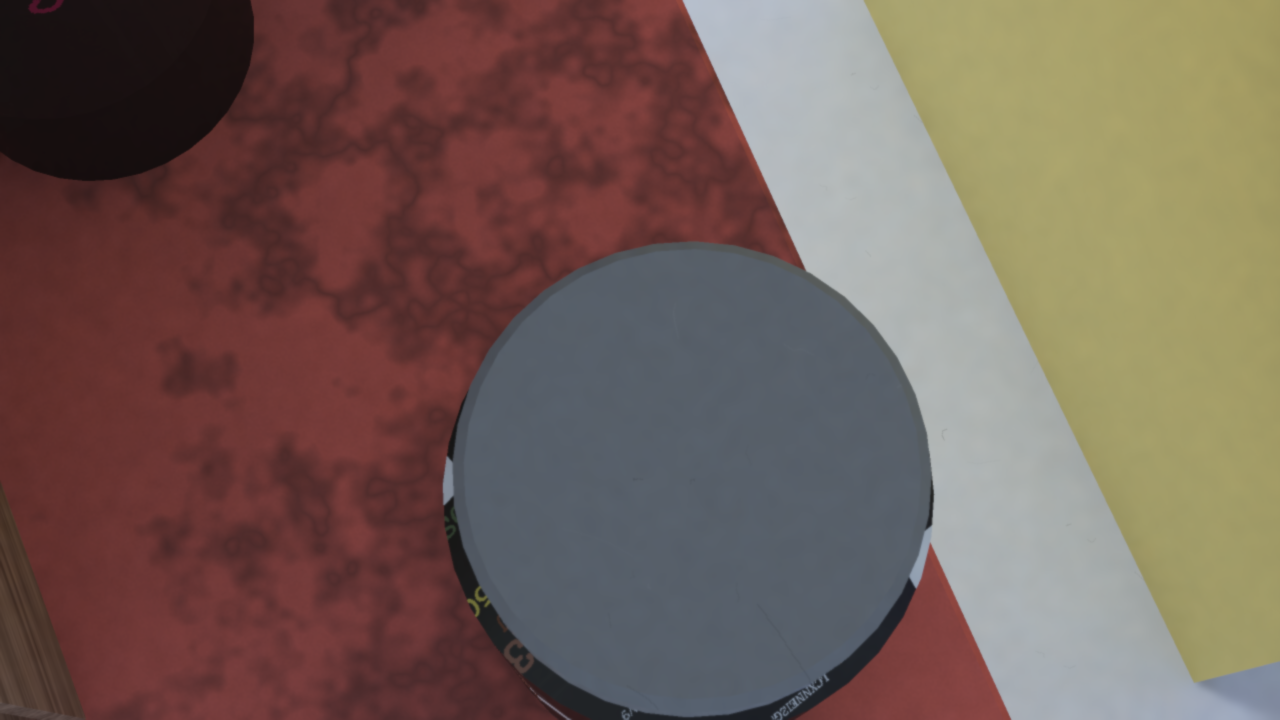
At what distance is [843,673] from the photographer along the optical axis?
0.977ft

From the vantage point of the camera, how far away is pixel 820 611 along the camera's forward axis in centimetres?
28.2

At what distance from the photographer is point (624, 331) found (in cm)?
29.3

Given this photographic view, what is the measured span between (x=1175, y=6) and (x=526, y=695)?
2.047 ft

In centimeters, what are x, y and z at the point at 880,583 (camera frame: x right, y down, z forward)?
(3.8, 3.5, 28.3)

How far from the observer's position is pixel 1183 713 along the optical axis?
126.1cm

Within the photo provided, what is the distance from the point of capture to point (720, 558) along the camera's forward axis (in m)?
0.284

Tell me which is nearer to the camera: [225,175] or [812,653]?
[812,653]

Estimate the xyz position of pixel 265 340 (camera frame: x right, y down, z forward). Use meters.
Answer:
(-0.089, -0.005, 0.430)

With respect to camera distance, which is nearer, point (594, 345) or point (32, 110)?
point (594, 345)

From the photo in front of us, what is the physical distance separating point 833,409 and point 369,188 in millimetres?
185

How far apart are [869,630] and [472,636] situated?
5.96 inches

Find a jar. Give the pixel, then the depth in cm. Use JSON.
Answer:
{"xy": [688, 489], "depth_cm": 28.7}

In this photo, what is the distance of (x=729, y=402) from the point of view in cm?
29.0

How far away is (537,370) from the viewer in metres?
0.292

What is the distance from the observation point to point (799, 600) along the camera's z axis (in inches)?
11.12

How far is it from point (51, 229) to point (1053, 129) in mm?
798

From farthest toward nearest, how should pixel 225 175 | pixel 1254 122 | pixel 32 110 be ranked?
pixel 1254 122 → pixel 225 175 → pixel 32 110
